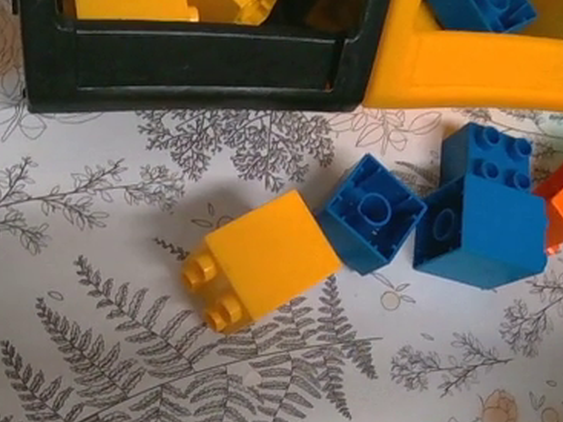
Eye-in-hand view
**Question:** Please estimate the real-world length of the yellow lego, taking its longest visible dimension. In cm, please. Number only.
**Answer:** 5.1

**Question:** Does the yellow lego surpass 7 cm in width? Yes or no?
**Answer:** no

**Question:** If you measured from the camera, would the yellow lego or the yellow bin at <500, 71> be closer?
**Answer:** yellow lego

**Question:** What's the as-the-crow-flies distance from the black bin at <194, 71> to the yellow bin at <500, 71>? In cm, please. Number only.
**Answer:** 12.7

